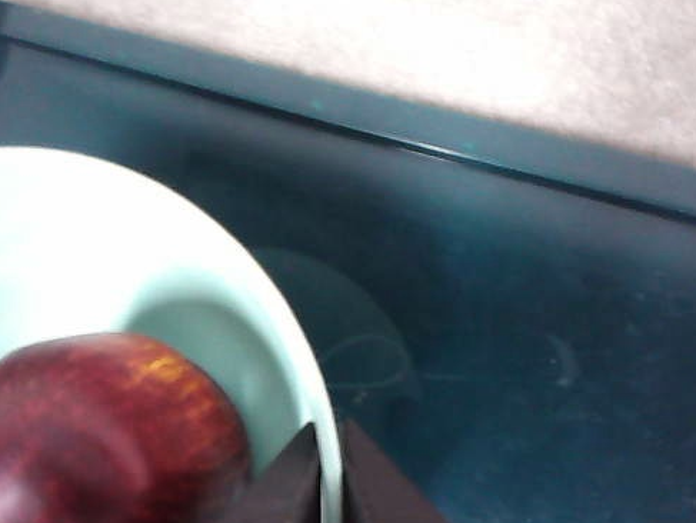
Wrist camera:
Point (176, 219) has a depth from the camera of 11.0 centimetres.
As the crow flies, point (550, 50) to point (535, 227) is 4.3 centimetres.
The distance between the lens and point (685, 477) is 13.4 centimetres.
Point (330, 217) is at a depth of 15.8 centimetres.
